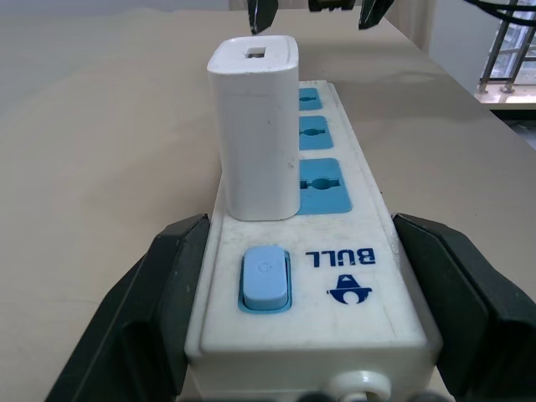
To fit around the switch, the fingers should spread one centimetre.
The segment joining the power strip at (356,331) and the switch at (265,286) has a length of two centimetres.
From the lens, the switch is about eight centimetres away.
The power strip at (356,331) is at a depth of seven centimetres.
